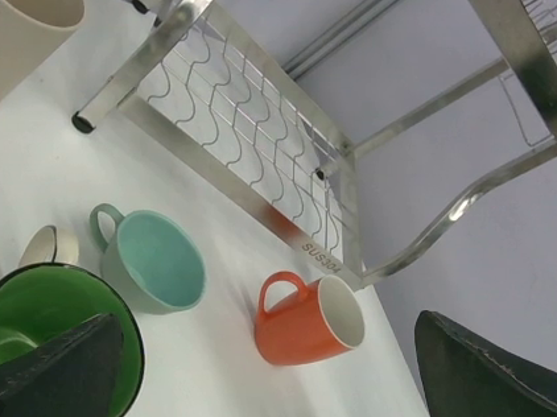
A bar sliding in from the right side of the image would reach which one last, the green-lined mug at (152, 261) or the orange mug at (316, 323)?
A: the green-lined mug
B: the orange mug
A
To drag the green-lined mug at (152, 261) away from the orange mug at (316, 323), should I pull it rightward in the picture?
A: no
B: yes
A
